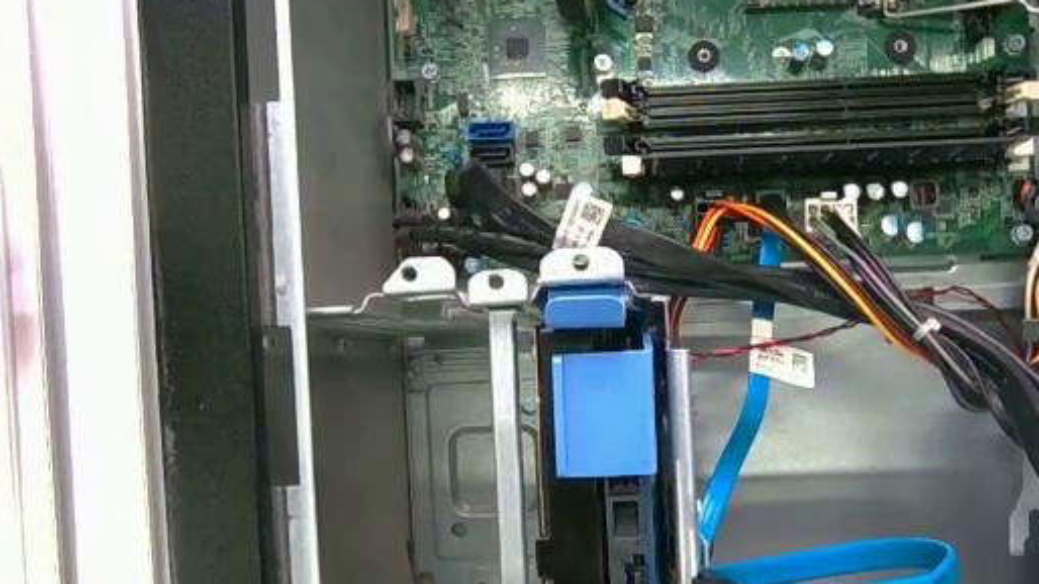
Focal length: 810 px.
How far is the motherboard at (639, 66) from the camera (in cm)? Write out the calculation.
True size ≈ 24.3 cm
Edges: (393, 66), (1029, 66)
Size in the image = 1029 − 393 = 636 px
Depth = focal length × true size / size in the image = 810 × 24.3 / 636 = 30.9 cm
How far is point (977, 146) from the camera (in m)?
0.289
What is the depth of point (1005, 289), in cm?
31.2
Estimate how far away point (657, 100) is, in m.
0.299
